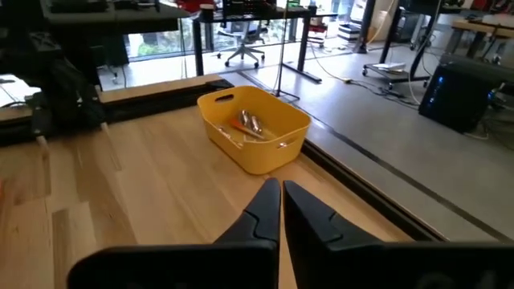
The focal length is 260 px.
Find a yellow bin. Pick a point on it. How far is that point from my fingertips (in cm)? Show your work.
Where the fingertips would meet: pixel (286, 189), depth ≈ 10.9 cm
Yellow bin: pixel (265, 155), depth ≈ 41.8 cm
Forward = object depth − fingertip depth = 41.8 − 10.9 = 30.9 cm
Right of the fingertips ≈ -0.4 cm
Down from the fingertips ≈ -0.1 cm
Total distance = √(forward² + right² + down²) = √(30.9² + (-0.4)² + (-0.1)²) = 30.9 cm
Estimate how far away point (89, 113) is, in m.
0.520
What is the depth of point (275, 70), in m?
3.336
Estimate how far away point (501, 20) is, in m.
2.192
